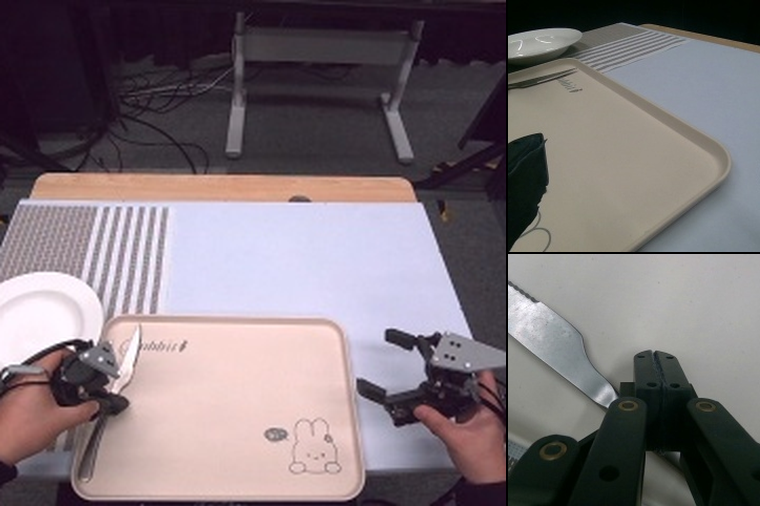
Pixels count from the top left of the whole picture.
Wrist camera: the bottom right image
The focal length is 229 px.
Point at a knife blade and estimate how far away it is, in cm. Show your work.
Location: (528, 321)
Edge pixels: (509, 333), (536, 300)
Apparent size = √((536 - 509)² + (333 - 300)²) = 43 px
Actual size ≈ 1.9 cm
Distance from the camera = focal length · actual size / apparent size = 229 · 1.9 / 43 = 10.1 cm
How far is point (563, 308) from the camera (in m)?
0.107
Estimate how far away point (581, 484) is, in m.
0.046
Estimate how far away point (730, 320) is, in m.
0.117
